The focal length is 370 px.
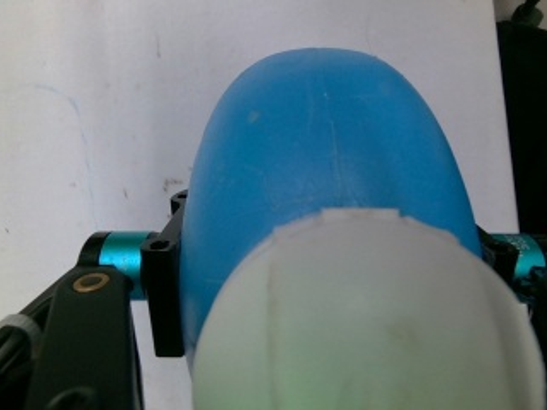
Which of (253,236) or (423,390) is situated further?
(253,236)

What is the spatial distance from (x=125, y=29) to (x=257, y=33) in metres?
0.095

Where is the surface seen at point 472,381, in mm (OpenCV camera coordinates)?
(31, 27, 56)

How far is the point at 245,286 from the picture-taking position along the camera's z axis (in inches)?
2.61

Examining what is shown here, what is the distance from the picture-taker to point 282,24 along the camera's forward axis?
262 mm

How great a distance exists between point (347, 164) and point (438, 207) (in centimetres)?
2.4

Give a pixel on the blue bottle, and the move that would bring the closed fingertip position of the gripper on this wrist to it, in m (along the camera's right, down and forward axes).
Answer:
[327, 161], offset (0.001, -0.017, -0.029)

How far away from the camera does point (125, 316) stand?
0.243 feet

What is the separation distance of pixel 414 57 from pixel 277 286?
0.817 ft

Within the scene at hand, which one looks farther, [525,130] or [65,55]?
[525,130]

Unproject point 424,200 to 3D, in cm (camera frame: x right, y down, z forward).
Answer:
(3.5, -0.1, 8.5)

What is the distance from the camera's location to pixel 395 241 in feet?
0.226

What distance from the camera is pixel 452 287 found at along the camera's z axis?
0.209ft

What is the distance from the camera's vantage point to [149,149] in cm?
26.8

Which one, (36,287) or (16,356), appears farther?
(36,287)

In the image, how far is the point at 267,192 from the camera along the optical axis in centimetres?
8.3

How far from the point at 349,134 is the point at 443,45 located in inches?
8.67

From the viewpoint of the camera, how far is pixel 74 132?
0.885 ft
